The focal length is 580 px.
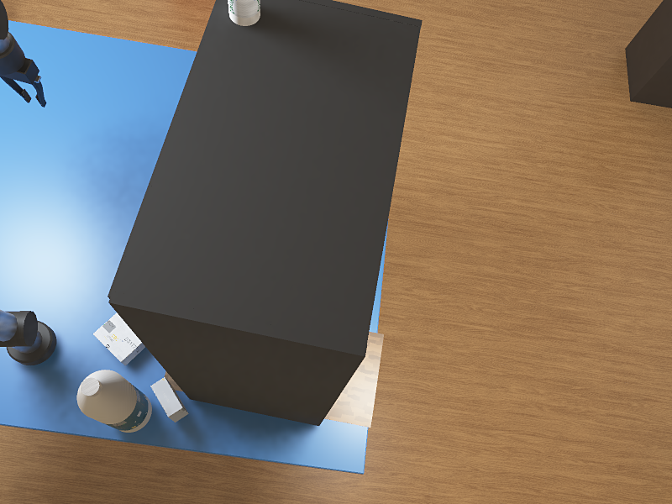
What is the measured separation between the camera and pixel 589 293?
8.285 ft

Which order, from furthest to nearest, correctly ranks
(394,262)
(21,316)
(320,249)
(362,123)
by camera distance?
(394,262)
(21,316)
(362,123)
(320,249)

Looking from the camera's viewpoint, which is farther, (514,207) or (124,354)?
(514,207)

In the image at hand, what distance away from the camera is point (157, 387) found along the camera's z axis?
3.945ft

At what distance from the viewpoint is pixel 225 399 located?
1.184 m

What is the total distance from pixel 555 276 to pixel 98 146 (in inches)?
75.41

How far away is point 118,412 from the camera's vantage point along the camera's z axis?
1.045 m

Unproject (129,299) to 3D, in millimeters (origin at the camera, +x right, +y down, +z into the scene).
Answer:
(-230, 53, 653)

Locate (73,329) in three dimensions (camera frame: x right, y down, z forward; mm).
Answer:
(-594, 176, 1322)

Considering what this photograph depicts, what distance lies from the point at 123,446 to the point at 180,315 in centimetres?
169.0

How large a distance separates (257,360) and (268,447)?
0.559 metres

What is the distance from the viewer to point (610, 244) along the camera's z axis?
2.631 metres

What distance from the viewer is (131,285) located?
2.165ft

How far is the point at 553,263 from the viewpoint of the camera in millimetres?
2565

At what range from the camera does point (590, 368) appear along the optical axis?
2.395 meters

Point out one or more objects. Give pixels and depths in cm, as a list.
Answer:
- box [169,400]: 119.5 cm
- bottle [113,401]: 102.9 cm

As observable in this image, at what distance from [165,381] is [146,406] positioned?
0.069m

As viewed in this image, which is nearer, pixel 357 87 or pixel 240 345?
pixel 240 345
